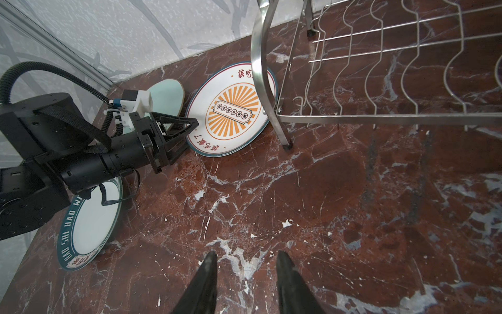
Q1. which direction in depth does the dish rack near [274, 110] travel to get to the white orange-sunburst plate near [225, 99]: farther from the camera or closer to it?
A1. Farther.

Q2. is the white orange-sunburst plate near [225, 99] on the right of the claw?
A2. Nope.

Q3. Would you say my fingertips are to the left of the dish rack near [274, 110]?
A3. Yep.

